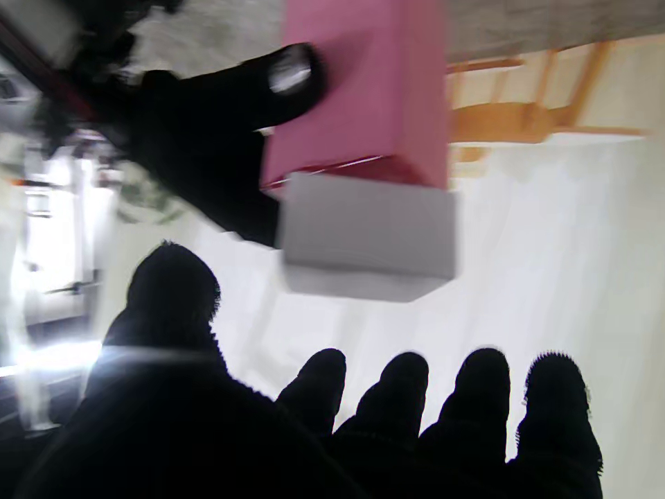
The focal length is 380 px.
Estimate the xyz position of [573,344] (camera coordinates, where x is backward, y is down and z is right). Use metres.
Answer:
(-0.368, 0.098, 0.248)

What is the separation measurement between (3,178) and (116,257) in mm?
464

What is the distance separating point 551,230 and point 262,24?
1.464 ft

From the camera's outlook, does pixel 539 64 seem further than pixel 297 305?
No

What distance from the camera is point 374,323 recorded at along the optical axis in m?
0.546

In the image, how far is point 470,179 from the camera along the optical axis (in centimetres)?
48.8

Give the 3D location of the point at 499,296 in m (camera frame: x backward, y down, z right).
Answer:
(-0.430, 0.055, 0.197)

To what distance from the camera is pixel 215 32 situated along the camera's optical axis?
0.566 metres

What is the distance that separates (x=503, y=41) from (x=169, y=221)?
89.7 cm

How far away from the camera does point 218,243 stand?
892 millimetres

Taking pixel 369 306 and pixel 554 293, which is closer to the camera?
pixel 554 293

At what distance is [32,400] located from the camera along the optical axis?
4.599 ft

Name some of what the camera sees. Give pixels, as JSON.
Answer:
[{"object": "scraper", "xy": [369, 138]}]

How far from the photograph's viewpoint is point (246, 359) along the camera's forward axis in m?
0.744

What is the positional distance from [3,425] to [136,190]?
9.692ft

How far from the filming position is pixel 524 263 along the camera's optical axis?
1.372 ft

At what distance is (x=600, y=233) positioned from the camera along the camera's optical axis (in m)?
0.372
